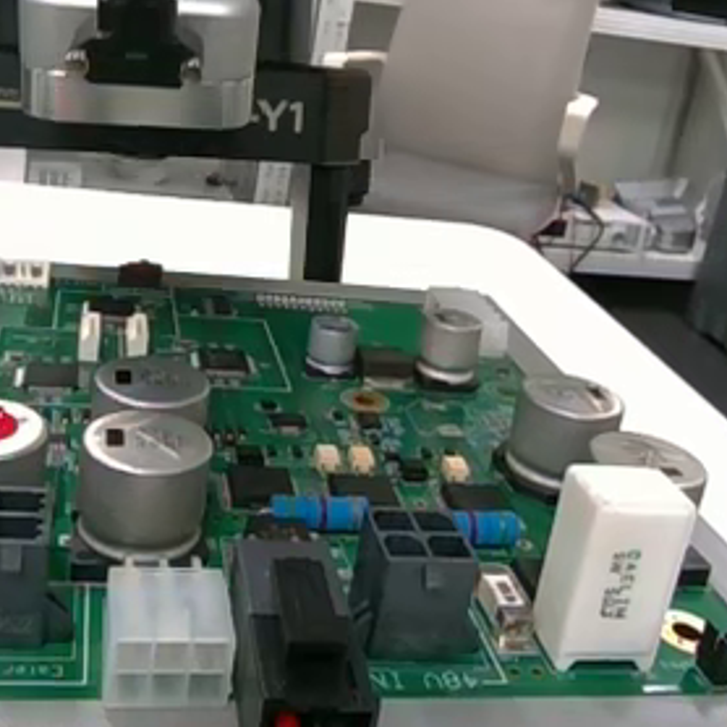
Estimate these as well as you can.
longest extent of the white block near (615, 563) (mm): 26
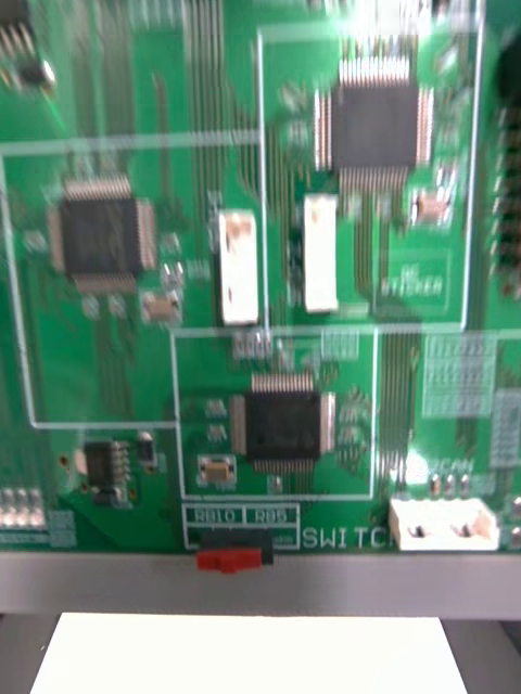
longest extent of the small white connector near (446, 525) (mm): 13
